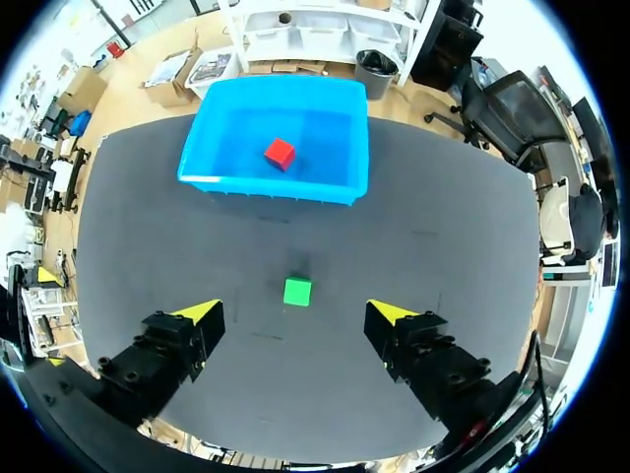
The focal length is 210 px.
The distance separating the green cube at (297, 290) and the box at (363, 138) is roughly 0.19 metres.
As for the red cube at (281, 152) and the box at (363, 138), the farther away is the red cube.
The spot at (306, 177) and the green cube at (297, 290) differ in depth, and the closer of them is the green cube at (297, 290).
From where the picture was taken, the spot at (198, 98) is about 1.12 metres away.
